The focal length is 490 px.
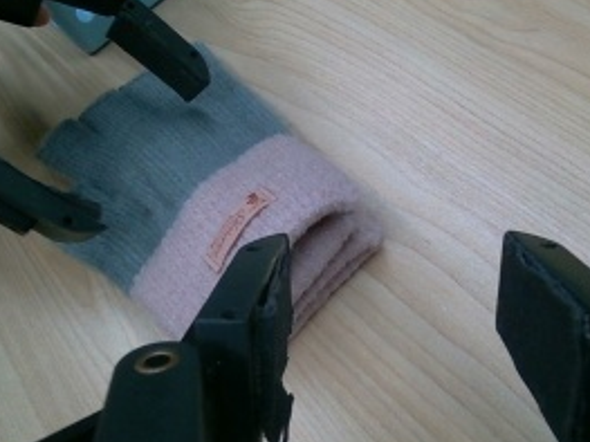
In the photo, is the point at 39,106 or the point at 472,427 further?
the point at 39,106

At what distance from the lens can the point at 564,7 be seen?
8.79 inches

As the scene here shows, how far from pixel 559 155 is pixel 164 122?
6.93 inches

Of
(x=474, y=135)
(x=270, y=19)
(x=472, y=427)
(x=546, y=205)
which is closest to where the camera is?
(x=472, y=427)

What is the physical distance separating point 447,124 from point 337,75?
6.2 centimetres

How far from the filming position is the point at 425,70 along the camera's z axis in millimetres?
227

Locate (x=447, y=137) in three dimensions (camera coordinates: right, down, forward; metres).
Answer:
(0.067, -0.036, 0.207)

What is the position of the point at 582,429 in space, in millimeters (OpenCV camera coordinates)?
(44, 32, 68)

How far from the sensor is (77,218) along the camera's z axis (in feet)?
0.610

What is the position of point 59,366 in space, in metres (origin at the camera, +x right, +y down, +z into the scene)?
(-0.094, 0.059, 0.206)

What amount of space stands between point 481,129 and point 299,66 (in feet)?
0.318

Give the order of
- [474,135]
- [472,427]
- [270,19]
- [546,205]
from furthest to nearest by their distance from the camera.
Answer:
[270,19] > [474,135] > [546,205] > [472,427]

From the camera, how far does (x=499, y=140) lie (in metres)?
0.200

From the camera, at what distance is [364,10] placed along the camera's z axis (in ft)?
0.839

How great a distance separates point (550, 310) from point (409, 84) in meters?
0.171

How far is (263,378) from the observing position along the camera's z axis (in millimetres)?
76

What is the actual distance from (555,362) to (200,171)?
0.173m

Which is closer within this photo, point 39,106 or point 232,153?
point 232,153

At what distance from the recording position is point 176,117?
238 mm

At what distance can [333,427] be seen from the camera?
167 millimetres

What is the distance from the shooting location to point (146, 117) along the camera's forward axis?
0.790ft

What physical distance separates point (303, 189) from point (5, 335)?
149 millimetres
